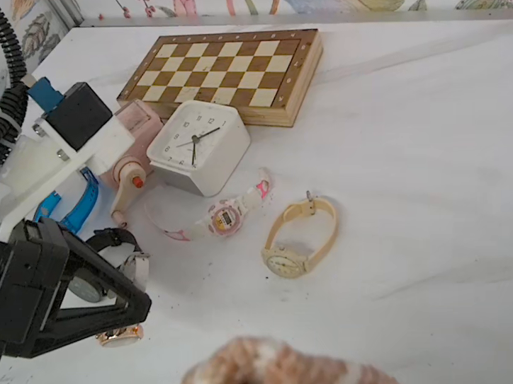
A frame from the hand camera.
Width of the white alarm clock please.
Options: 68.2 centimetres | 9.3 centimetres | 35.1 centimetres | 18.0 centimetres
9.3 centimetres
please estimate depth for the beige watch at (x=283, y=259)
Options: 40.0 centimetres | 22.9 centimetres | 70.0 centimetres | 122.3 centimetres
40.0 centimetres
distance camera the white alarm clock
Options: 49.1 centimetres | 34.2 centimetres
49.1 centimetres
